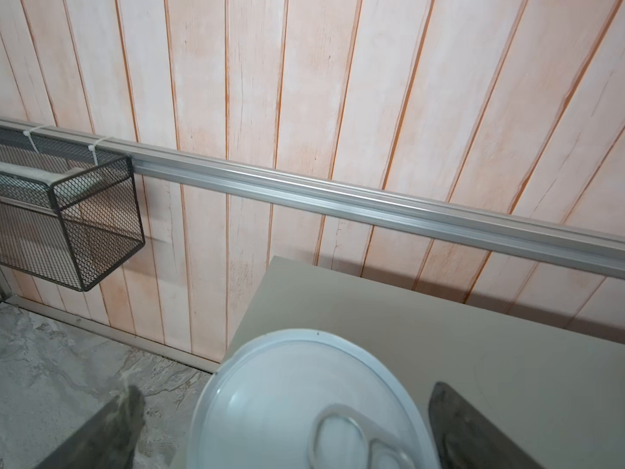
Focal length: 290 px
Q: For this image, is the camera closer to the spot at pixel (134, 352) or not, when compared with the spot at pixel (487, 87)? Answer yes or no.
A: no
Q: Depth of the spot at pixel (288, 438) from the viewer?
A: 9.0 centimetres
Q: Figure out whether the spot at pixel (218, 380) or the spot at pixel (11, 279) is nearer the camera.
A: the spot at pixel (218, 380)
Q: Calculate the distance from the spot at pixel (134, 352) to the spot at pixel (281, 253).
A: 37.0 centimetres
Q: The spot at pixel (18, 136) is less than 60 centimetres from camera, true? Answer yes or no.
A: yes
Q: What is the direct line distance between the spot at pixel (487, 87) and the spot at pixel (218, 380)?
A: 34.1 centimetres
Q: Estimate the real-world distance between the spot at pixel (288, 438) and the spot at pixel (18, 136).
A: 53.0 centimetres
